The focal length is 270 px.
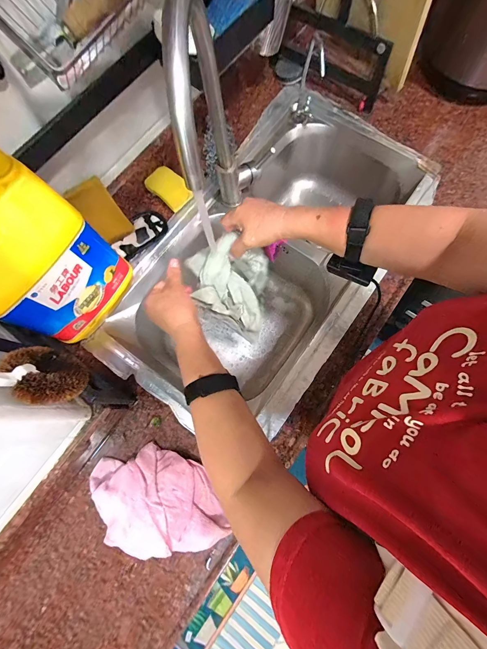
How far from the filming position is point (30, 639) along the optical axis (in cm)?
41.3

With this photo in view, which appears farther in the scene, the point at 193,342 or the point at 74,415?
the point at 74,415

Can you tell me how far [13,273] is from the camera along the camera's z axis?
381 millimetres

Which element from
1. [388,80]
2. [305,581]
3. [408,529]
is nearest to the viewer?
[408,529]

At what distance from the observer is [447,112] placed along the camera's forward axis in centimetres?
66.3

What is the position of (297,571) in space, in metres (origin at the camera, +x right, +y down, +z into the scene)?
(0.038, 0.169, 0.168)

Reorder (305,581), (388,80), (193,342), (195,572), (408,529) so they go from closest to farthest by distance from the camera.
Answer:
(408,529) → (305,581) → (193,342) → (195,572) → (388,80)

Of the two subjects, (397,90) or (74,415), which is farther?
(397,90)

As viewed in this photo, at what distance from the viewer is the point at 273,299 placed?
2.555 feet

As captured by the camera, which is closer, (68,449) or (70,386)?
(70,386)

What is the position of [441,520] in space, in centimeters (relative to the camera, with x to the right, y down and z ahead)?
(10.6, 10.5, 12.8)

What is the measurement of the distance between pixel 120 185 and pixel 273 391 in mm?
534

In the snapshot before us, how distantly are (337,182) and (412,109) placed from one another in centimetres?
21.8

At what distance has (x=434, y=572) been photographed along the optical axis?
0.11 meters

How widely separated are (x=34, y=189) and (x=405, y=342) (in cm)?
47.4

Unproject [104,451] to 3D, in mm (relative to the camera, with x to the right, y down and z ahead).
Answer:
(-245, 233, 491)

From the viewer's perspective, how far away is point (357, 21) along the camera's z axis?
58.3 cm

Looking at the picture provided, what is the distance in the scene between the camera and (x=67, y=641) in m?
0.40

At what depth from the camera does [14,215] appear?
365mm

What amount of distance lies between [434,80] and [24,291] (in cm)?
95.0

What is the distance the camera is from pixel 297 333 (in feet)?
2.37

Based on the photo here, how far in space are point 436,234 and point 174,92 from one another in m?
0.30

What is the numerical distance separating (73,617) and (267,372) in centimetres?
55.6
